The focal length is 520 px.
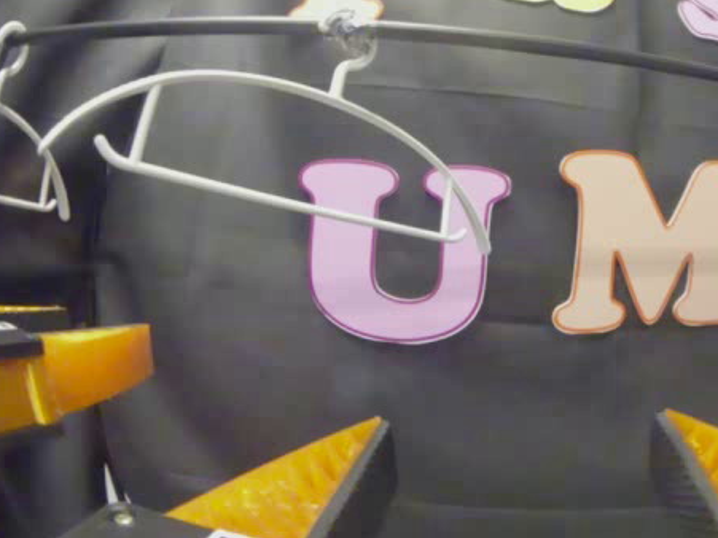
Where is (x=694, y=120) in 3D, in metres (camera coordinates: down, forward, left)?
(-0.269, 0.650, -0.528)

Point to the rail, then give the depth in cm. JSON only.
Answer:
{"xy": [546, 46], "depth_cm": 36.4}

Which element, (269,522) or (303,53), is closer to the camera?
(269,522)

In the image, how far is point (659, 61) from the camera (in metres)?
0.358

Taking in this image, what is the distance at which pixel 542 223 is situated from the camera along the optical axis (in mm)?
684

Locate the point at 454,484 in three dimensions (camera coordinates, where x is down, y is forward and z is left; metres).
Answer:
(0.373, 0.703, -0.120)

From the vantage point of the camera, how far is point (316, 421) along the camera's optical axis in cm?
74.0

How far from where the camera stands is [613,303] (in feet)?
2.181

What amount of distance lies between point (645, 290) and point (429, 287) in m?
0.320

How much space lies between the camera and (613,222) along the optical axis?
2.150ft

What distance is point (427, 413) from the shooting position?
71.5 centimetres

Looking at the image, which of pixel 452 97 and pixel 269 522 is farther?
pixel 452 97

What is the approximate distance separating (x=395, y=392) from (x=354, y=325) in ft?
0.407

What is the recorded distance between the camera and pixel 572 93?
67.8 cm

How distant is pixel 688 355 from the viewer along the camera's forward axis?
654 millimetres

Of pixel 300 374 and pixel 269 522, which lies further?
pixel 300 374

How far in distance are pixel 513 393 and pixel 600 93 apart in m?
0.540

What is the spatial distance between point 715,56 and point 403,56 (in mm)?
562
